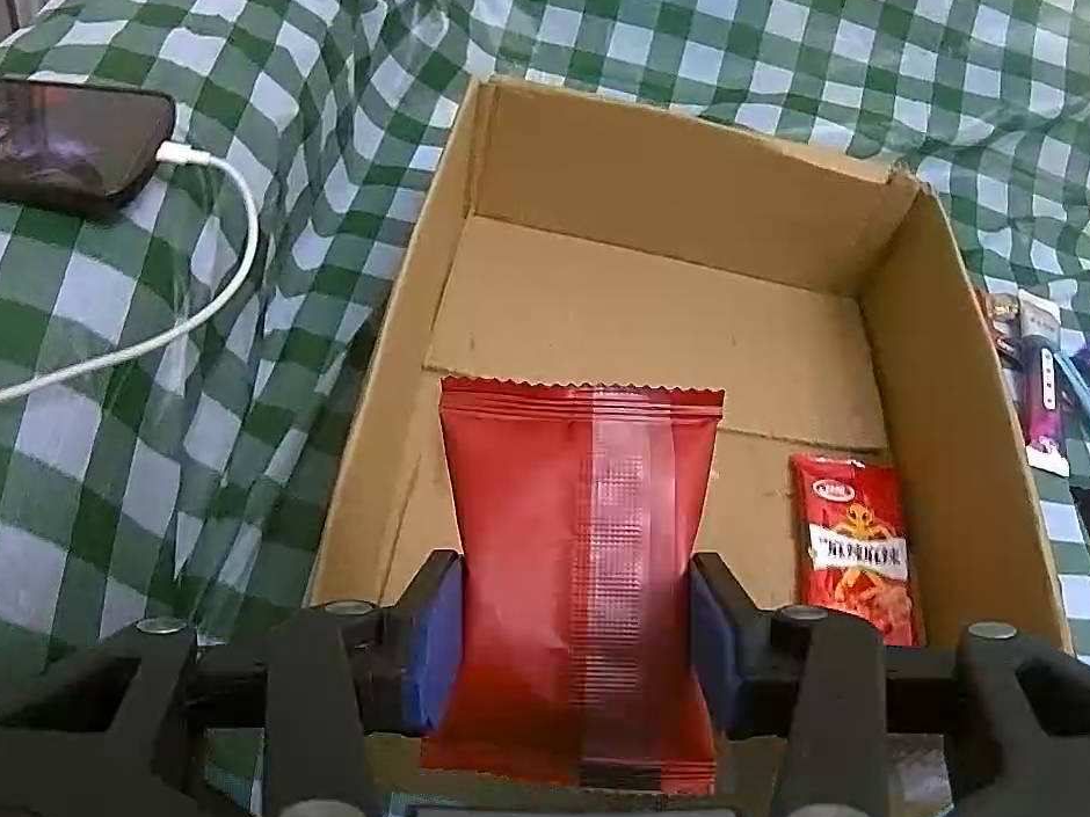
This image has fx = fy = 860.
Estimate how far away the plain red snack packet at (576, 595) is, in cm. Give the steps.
Physical size ≈ 7.1 cm
Edges: (567, 785), (588, 386)
Size in the image = √((588 - 567)² + (785 - 386)²) = 400 px
Depth = focal length · physical size / size in the image = 860 · 7.1 / 400 = 15.3 cm
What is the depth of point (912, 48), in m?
0.649
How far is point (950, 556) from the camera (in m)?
0.370
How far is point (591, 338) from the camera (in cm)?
47.2
